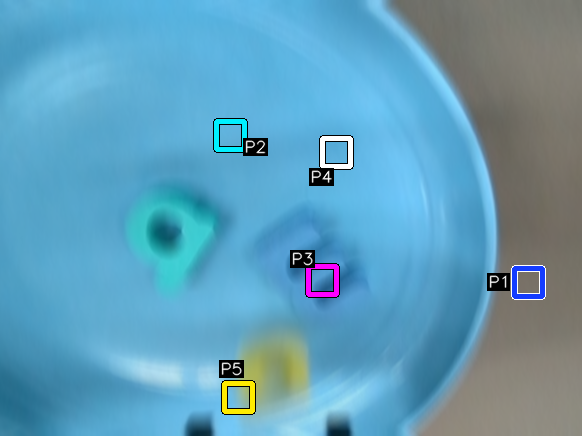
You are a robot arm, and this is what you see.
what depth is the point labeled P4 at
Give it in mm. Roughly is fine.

Roughly 158 millimeters

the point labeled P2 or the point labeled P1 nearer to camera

The point labeled P2

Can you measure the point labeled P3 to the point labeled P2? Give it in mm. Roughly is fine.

Roughly 54 millimeters

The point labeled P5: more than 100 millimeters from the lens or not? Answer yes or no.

Yes

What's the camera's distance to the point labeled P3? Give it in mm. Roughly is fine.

Roughly 173 millimeters

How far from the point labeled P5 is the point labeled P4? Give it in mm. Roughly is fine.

Roughly 100 millimeters

